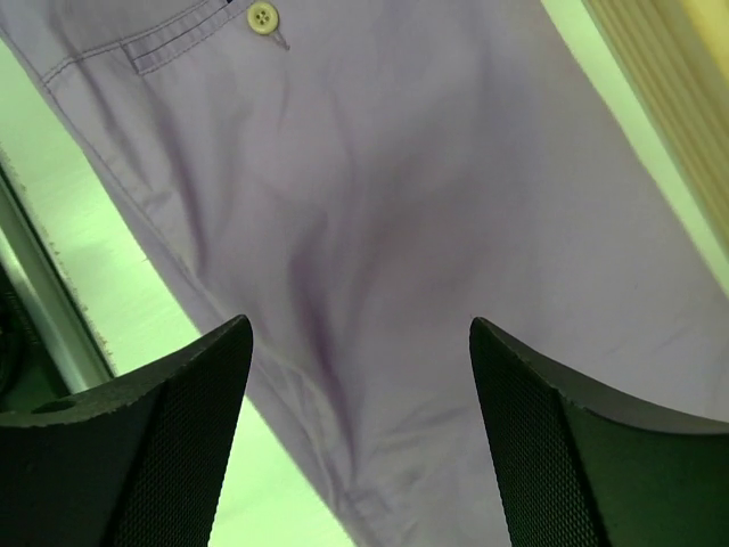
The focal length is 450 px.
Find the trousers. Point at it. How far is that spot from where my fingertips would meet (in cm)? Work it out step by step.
Where the fingertips would meet: at (357, 327), depth ~ 14.9 cm
Trousers: at (457, 205), depth ~ 22.4 cm
Ahead = object depth - fingertip depth = 22.4 - 14.9 = 7.5 cm
Right of the fingertips ~ 4.9 cm
Down from the fingertips ~ -5.2 cm
Distance = sqrt(ahead**2 + right**2 + down**2) = sqrt(7.5**2 + 4.9**2 + (-5.2)**2) = 10.4 cm
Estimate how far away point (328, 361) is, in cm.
23.3
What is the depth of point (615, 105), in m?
0.23
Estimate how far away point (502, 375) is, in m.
0.11
